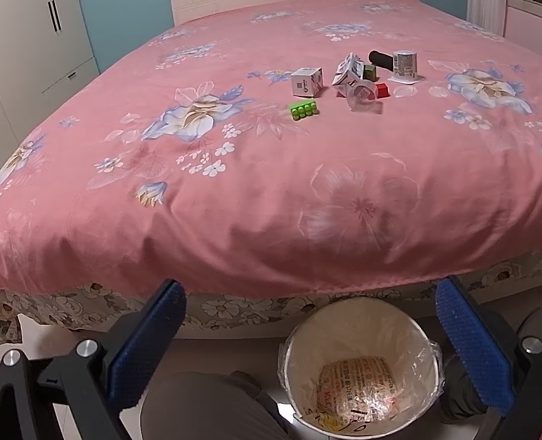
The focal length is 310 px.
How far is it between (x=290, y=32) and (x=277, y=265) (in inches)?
39.70

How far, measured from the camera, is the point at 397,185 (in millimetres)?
358

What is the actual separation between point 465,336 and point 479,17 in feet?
8.24

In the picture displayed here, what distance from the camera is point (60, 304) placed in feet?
1.66

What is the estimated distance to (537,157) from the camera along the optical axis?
1.086ft

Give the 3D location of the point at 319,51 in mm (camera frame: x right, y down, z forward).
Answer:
(129, -477, 785)

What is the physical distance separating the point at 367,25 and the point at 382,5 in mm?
679

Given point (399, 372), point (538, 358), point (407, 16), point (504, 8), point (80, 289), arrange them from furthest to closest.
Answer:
point (504, 8), point (407, 16), point (399, 372), point (80, 289), point (538, 358)

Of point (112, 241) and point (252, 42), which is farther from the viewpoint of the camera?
point (252, 42)

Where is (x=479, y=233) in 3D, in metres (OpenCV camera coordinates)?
(0.277, 0.024, 0.351)

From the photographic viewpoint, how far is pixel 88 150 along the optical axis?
0.56m

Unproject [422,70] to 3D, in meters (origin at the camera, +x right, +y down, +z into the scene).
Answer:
(0.332, -0.333, 0.576)

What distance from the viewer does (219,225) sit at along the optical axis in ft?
1.25

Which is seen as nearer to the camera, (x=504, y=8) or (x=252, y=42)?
(x=252, y=42)

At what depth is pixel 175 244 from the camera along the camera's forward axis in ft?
1.28

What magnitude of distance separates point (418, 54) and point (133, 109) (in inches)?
29.20

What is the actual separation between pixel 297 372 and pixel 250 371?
0.926 feet

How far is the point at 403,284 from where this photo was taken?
40.6cm

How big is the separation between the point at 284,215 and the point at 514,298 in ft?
2.50

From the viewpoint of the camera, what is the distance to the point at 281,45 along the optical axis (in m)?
0.90

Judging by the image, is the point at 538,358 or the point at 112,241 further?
the point at 112,241

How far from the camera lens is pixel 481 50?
0.67 m

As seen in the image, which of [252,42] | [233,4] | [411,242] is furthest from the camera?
[233,4]
